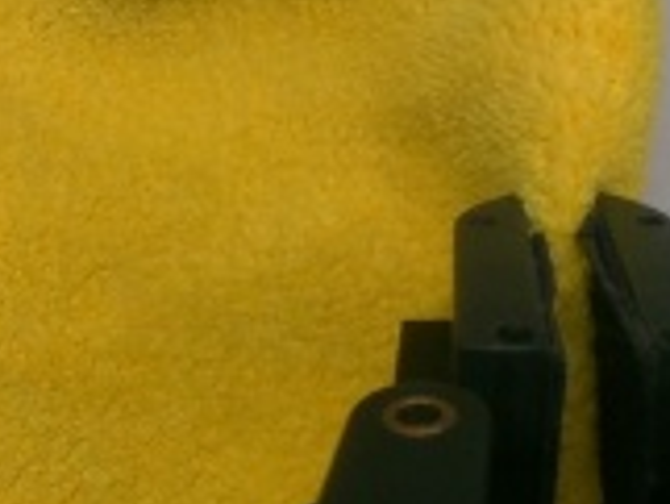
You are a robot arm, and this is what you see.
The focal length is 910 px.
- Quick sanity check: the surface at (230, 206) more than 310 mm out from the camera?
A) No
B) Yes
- A) No
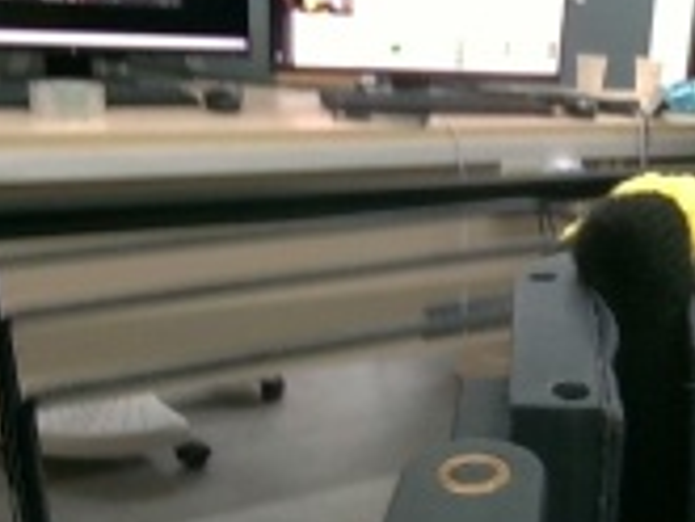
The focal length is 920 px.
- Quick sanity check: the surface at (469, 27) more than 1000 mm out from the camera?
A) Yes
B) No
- A) Yes
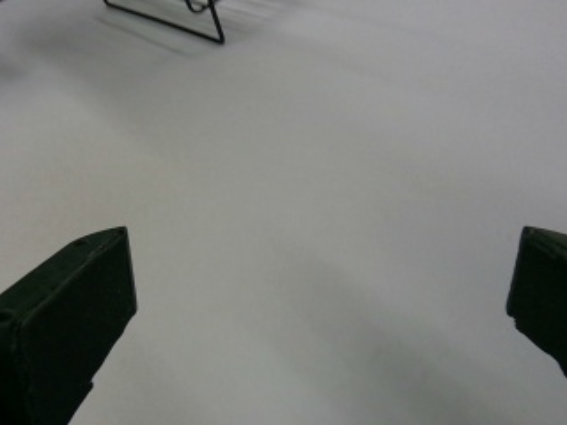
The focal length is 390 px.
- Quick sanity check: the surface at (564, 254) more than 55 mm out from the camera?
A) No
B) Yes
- B) Yes
